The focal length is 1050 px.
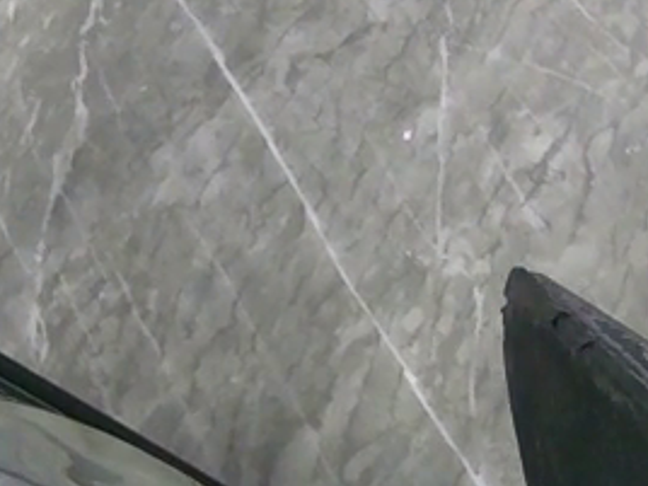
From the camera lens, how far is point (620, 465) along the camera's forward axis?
10.3 centimetres

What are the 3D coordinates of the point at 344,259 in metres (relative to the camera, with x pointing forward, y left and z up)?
(0.393, -0.007, -0.006)

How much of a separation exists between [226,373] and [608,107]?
0.601 ft

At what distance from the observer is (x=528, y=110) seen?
1.363 ft

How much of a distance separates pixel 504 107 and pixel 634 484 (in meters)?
0.328

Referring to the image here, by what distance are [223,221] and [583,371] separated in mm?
290

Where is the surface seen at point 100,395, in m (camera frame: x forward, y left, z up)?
(0.372, 0.080, -0.054)

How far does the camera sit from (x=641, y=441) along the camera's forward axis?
0.317ft

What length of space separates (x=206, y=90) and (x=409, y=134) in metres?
0.082

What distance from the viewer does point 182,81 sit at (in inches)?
16.29

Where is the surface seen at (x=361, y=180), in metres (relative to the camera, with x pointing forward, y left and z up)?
(0.403, -0.014, 0.025)

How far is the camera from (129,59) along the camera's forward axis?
1.366 ft

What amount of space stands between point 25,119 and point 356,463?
0.183m

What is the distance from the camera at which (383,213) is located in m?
0.399

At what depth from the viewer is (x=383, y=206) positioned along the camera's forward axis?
40.0 cm

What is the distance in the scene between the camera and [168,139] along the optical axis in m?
0.405

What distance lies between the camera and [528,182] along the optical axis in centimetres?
40.6
